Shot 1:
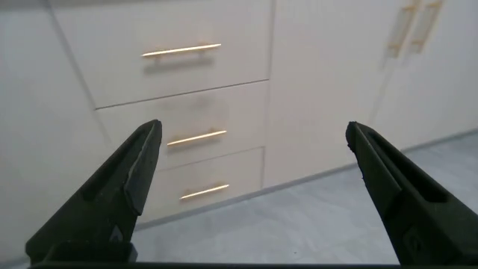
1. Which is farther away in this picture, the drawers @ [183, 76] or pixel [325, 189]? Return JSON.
{"estimate": "pixel [325, 189]"}
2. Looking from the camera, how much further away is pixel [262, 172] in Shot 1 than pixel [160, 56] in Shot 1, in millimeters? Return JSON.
{"estimate_mm": 390}
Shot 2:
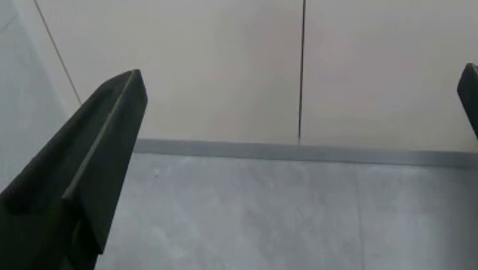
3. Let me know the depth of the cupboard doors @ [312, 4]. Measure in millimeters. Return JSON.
{"estimate_mm": 572}
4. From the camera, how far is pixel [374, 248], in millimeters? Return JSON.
{"estimate_mm": 765}
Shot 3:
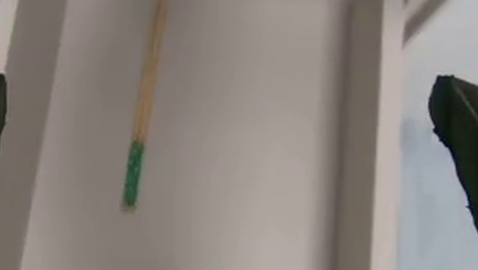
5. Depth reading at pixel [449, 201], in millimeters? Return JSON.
{"estimate_mm": 957}
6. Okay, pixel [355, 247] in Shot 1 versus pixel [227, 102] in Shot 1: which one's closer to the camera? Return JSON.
{"estimate": "pixel [227, 102] in Shot 1"}
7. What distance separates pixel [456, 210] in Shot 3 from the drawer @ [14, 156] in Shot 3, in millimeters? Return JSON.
{"estimate_mm": 705}
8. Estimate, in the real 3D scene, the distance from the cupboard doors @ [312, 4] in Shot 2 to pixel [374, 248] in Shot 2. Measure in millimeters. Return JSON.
{"estimate_mm": 451}
